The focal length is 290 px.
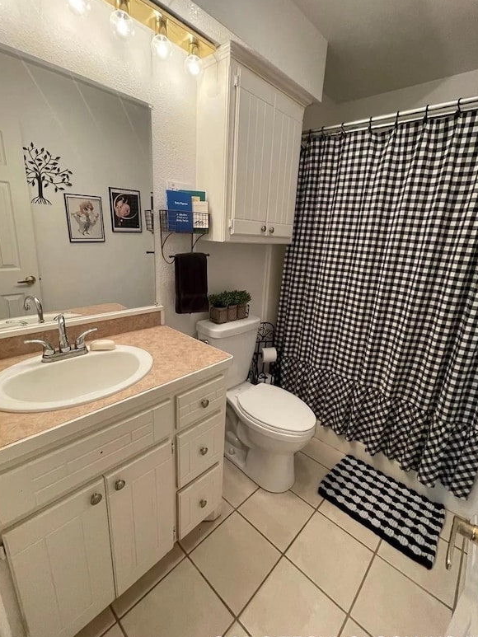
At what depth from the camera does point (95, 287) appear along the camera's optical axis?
4.01 ft

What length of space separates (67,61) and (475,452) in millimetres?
2371

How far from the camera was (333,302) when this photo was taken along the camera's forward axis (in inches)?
68.3

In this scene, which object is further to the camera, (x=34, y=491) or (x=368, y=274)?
(x=368, y=274)

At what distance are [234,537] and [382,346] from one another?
48.0 inches

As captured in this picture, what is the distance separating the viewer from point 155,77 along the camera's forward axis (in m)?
1.21

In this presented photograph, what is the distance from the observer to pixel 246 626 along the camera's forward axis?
3.45 feet

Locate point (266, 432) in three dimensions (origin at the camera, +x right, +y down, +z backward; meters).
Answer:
(0.14, 0.56, -1.43)

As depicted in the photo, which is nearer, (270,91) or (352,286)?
(270,91)

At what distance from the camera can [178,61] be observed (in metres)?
1.25

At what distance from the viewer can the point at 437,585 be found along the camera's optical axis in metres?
1.19

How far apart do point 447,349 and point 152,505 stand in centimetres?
147

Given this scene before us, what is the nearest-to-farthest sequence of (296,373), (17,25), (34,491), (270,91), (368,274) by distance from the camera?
(34,491)
(17,25)
(270,91)
(368,274)
(296,373)

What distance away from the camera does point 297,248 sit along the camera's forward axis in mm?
1845

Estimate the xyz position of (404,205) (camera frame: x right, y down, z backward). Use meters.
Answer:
(0.84, -0.57, -1.41)

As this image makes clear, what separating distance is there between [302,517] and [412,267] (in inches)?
54.8

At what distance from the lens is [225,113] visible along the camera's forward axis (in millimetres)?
1226

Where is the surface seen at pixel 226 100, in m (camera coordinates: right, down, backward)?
(-0.05, -0.94, -1.21)

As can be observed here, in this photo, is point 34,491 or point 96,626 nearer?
point 34,491

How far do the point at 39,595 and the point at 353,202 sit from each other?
2005 millimetres

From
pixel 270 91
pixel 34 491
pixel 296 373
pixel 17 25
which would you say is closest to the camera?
pixel 34 491

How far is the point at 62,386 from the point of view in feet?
3.45

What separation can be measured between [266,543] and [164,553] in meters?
0.48
